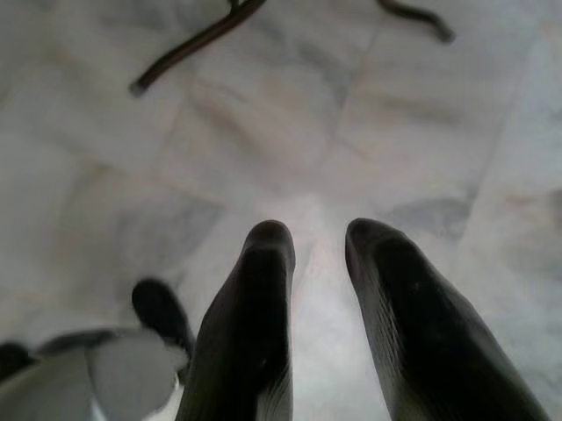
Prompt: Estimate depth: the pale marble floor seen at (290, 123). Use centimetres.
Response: 70.2 cm

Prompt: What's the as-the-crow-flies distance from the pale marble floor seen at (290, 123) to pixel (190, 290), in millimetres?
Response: 372 mm

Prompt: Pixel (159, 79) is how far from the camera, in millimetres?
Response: 696 mm

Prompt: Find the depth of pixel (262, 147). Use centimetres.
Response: 68.8 cm

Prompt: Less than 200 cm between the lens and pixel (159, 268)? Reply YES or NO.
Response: YES

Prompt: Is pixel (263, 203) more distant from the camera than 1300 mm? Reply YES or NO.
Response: NO

